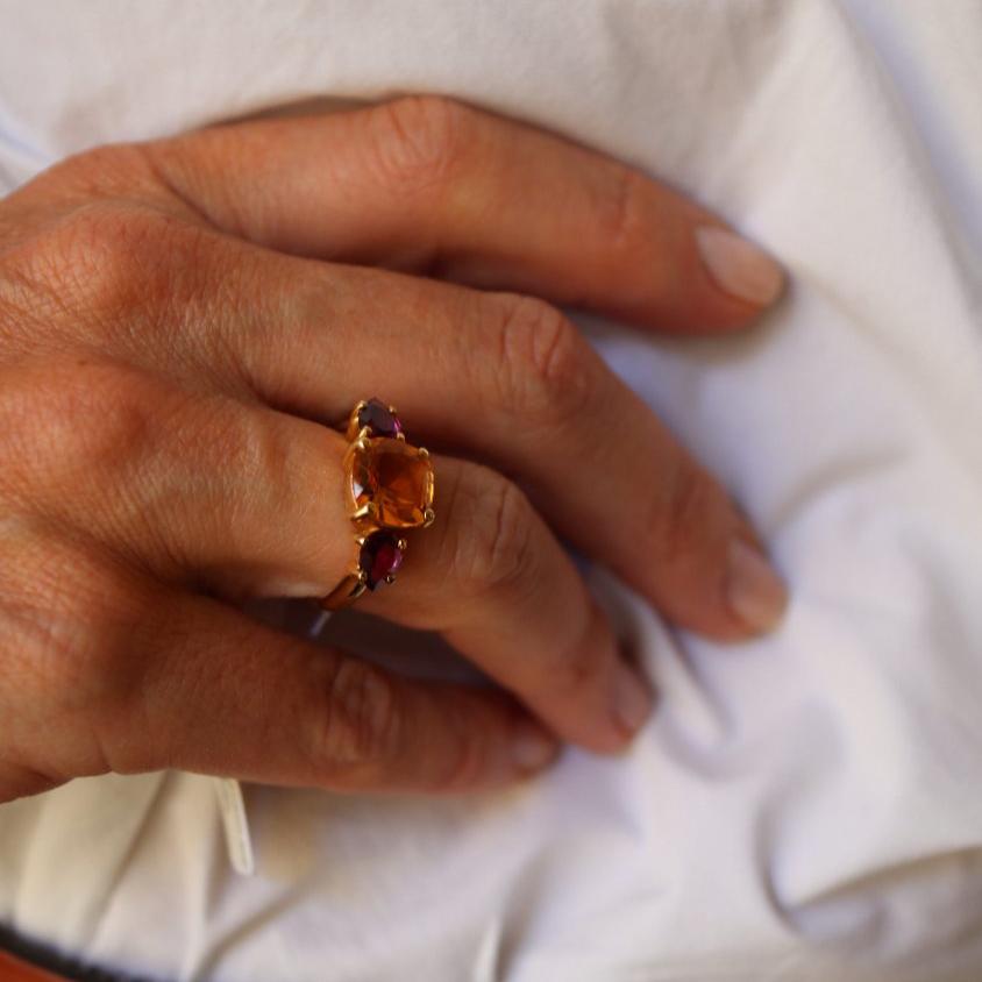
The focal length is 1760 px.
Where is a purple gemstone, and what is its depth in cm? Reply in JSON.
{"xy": [379, 557], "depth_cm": 21.3}
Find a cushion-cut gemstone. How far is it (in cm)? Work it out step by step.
Location: (390, 482)
Opposite edges: (353, 443), (425, 517)
Apparent span = sqrt((425 - 353)^2 + (517 - 443)^2) = 103 px
Physical span ≈ 1.2 cm
Depth = focal length * physical span / apparent span = 1760 * 1.2 / 103 = 20.5 cm
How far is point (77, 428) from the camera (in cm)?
20.7
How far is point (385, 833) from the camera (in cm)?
24.7
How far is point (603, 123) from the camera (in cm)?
23.9
